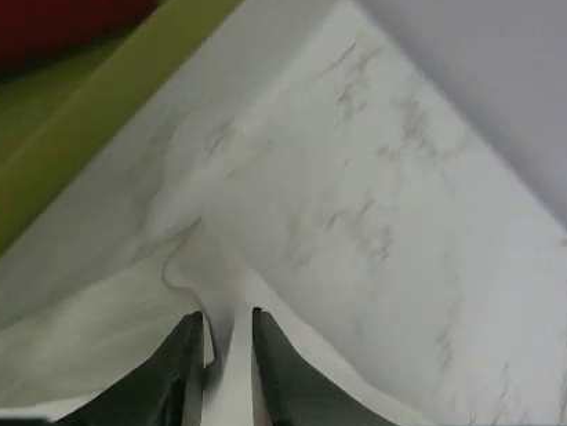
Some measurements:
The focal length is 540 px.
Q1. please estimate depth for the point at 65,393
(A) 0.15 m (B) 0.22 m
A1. (B)

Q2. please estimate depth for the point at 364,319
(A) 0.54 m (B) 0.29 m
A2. (B)

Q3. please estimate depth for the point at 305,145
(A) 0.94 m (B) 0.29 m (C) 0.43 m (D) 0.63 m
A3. (B)

